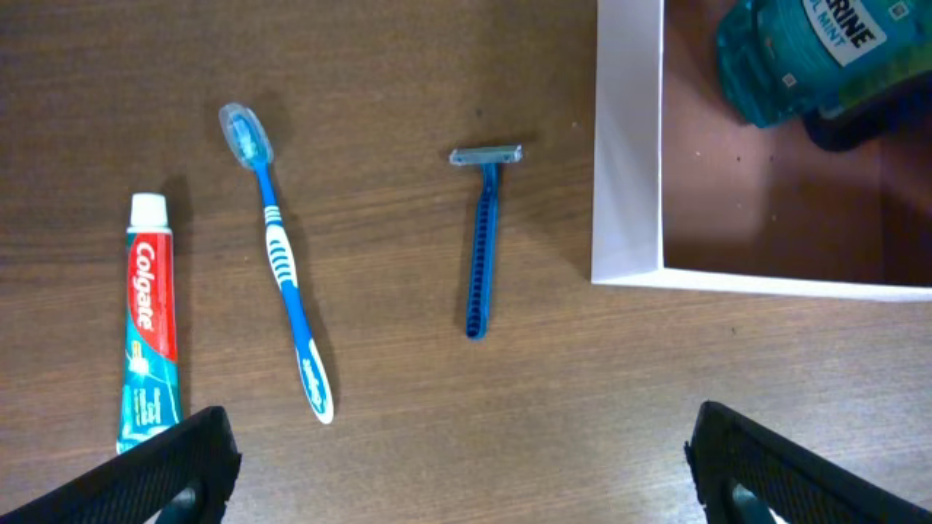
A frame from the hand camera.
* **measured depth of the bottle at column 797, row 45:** 246 mm.
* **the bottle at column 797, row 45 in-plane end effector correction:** 174 mm to the right, 67 mm up.
